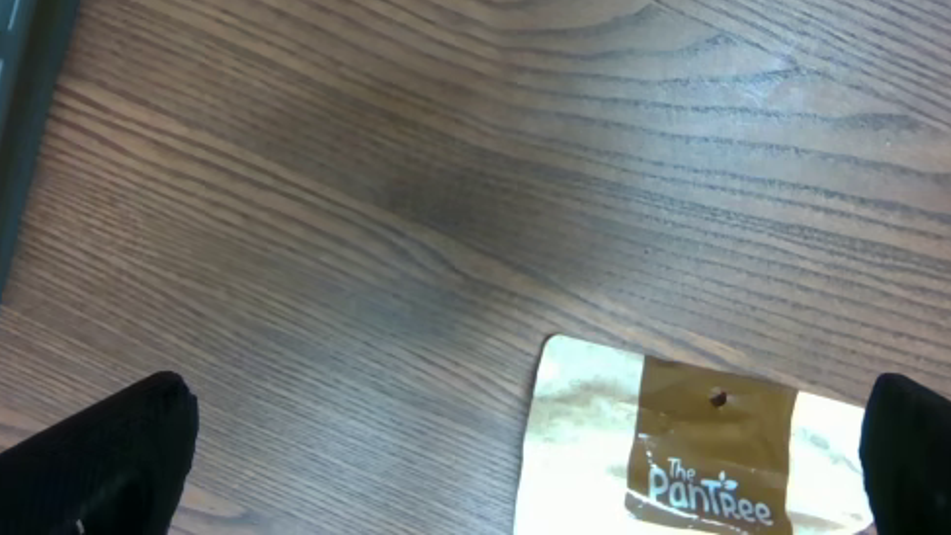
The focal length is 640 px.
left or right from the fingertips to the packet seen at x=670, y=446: Right
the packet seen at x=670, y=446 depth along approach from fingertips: 13 centimetres
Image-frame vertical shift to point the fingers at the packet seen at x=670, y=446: Down
